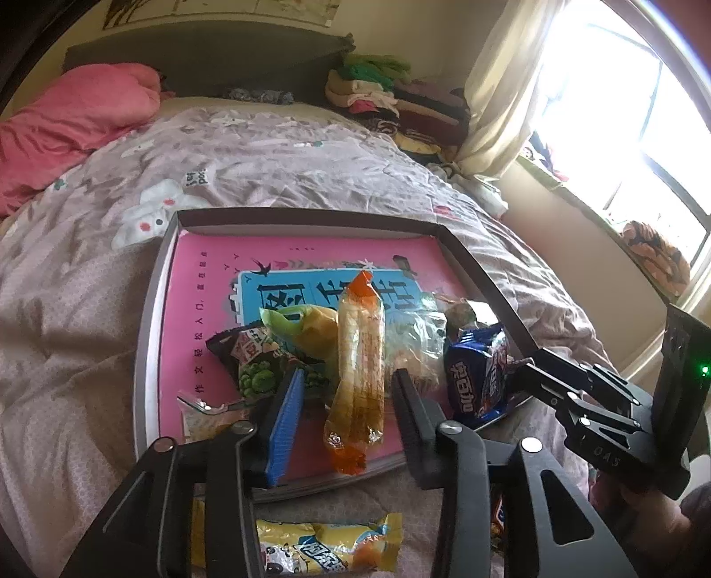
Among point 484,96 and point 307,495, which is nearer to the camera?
point 307,495

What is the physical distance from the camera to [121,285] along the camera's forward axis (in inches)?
5.97

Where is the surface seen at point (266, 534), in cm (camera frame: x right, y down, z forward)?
(-3.6, 9.8, 8.3)

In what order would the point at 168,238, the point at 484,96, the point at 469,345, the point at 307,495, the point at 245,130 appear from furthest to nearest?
the point at 484,96 > the point at 245,130 > the point at 168,238 > the point at 469,345 > the point at 307,495

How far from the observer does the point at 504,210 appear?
1.29 meters

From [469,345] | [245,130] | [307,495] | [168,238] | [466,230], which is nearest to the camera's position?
[307,495]

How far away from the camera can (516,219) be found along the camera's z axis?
1.49 metres

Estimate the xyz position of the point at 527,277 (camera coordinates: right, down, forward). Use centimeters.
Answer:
(27.2, -4.1, 35.6)

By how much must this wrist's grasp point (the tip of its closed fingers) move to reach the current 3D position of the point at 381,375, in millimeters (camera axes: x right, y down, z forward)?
(16, 0, 2)

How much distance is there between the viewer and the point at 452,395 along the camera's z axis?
0.17 metres

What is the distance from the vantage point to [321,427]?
14.7 cm

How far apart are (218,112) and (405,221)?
0.73 metres

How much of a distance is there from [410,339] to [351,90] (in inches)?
67.00

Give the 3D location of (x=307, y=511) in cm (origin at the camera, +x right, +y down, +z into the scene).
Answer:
(-2.1, 10.4, 10.9)

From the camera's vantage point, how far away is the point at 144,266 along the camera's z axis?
0.575 ft

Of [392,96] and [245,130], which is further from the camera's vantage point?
[392,96]

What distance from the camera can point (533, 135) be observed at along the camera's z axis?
55.98 inches

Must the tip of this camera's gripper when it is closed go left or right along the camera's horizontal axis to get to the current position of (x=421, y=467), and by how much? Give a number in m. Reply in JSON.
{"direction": "right", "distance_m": 0.020}

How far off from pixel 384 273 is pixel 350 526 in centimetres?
21.5

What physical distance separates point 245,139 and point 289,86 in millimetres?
1390

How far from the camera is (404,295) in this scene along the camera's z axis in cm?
25.0

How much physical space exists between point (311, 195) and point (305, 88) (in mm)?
1676

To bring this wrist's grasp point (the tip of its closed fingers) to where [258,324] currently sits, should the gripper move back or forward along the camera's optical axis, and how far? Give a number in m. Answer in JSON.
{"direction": "forward", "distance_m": 0.033}

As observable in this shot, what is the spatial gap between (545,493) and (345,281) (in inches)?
8.44

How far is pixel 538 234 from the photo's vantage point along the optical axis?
137.3cm

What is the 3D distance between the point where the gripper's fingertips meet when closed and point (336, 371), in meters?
0.01

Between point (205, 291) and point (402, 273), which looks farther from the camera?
point (402, 273)
